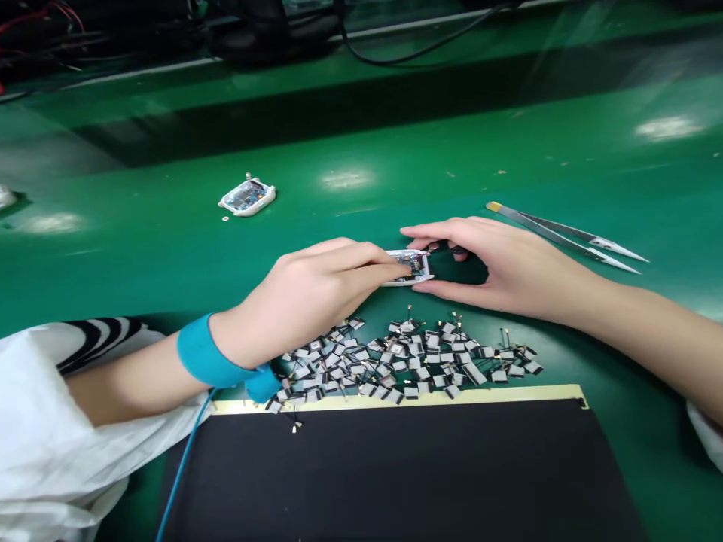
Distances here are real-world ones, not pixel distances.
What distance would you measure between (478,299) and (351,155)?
234 millimetres

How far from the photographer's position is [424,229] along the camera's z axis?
155mm

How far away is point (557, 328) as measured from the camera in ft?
0.51

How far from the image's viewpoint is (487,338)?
0.528 ft

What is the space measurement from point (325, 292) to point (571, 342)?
6.67 inches

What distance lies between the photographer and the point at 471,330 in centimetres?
16.4

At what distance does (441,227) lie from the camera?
0.15 metres

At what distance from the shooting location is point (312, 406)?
5.93 inches

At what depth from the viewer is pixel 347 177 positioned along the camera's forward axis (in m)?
0.24

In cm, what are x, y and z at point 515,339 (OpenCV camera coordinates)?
(10.7, 6.3, 15.6)

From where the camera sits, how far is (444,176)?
229 mm

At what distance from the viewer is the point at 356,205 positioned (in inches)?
8.82

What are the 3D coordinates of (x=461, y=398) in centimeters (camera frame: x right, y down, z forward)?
(6.3, 10.7, 14.2)

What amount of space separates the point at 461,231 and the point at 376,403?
0.15m

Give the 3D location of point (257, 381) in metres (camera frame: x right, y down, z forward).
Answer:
(-0.065, 0.093, 0.147)
